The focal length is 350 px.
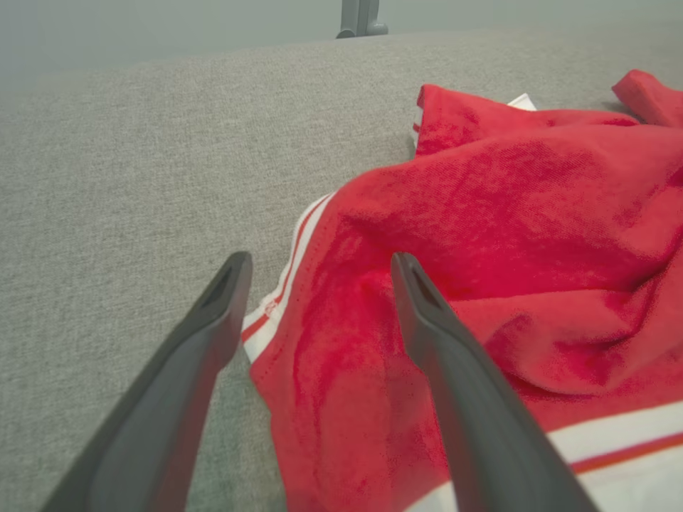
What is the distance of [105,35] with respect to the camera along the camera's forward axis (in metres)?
0.46

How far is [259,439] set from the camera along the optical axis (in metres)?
0.11

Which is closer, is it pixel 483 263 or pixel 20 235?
pixel 483 263

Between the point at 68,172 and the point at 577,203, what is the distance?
230 millimetres

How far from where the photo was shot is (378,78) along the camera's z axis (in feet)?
0.80

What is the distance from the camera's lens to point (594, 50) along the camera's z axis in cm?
30.4

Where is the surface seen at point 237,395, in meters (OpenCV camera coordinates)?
(-0.036, 0.048, 0.119)

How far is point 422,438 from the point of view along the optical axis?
0.11m

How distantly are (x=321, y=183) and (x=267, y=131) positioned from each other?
0.05m

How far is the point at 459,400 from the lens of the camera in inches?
2.68

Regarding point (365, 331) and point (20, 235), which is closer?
point (365, 331)

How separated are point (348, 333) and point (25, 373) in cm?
11.8

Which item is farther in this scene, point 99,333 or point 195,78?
point 195,78

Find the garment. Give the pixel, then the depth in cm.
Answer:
(531, 214), 11.9 cm

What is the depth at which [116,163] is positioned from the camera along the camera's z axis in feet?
0.57

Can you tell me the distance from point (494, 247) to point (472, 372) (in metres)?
0.06

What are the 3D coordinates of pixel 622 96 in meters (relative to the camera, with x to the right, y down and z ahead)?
(0.178, -0.101, 0.225)

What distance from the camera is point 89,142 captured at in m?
0.18
